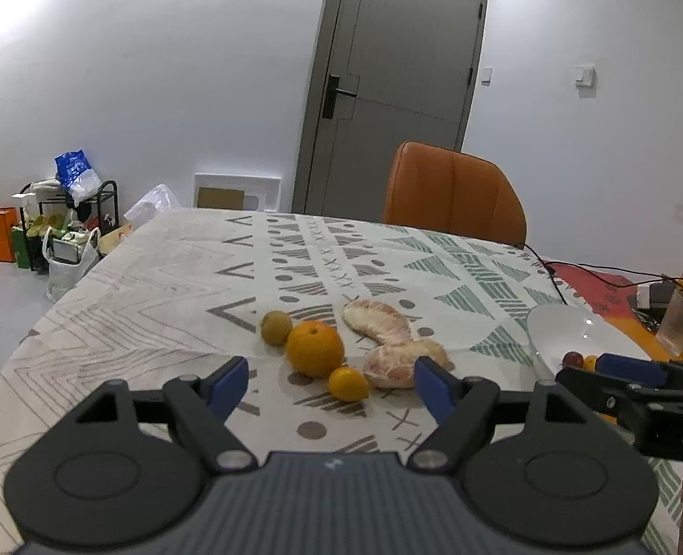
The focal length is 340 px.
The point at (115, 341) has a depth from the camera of 0.21 meters.
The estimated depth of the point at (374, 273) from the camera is 0.39 meters.
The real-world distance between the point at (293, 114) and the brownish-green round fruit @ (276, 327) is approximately 1.52 meters.
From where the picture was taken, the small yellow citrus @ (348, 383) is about 0.21 meters away.
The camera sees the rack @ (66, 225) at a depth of 1.30 meters.
